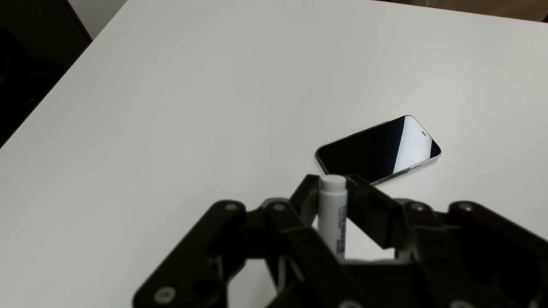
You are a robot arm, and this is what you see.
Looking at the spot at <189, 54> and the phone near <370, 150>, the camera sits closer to the phone near <370, 150>.
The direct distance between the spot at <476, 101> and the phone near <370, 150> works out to 186 millimetres.
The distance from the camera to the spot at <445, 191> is 379 millimetres.
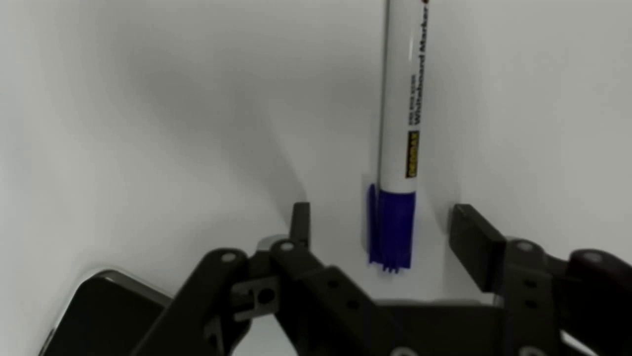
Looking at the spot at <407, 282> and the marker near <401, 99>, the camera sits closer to the marker near <401, 99>.
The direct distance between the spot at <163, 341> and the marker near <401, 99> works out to 117 millimetres.
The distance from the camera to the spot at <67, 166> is 163 millimetres.
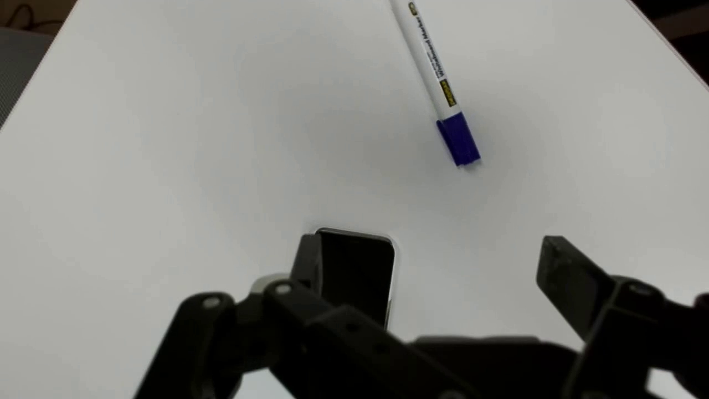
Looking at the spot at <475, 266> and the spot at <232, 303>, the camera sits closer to the spot at <232, 303>.
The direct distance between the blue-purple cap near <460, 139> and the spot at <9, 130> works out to 406 millimetres.
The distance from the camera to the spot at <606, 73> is 283 millimetres.
